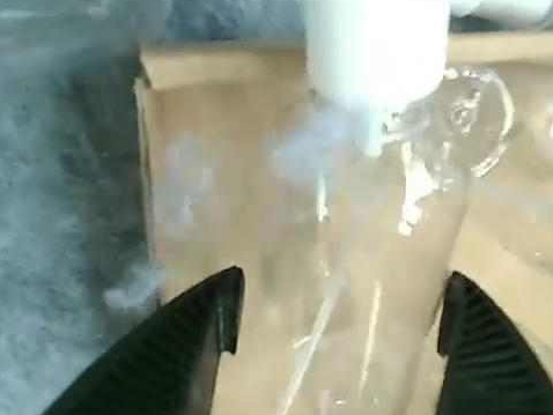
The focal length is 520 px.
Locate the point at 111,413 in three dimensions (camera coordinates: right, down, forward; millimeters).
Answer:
(-26, 32, 84)

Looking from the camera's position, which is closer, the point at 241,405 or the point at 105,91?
the point at 105,91

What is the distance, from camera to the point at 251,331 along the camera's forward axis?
0.162 m

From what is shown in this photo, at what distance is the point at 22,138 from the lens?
130 millimetres

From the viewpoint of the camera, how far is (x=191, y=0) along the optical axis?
0.127 metres

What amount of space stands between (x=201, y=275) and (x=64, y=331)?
0.041 meters

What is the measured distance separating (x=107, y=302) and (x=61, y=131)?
50mm

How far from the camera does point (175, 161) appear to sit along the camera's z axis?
5.43 inches

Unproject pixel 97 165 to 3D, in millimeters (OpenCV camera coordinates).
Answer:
(-46, -11, 136)

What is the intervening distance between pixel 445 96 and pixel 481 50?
0.042 meters

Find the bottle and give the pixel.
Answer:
(369,291)

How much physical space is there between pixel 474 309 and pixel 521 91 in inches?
2.92

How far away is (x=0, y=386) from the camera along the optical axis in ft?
0.499

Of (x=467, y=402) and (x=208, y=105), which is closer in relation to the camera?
(x=467, y=402)

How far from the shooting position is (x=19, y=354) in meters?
0.150

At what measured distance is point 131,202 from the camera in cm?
14.1

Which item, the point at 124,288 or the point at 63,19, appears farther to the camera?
the point at 124,288

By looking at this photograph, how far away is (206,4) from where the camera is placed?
0.128 metres
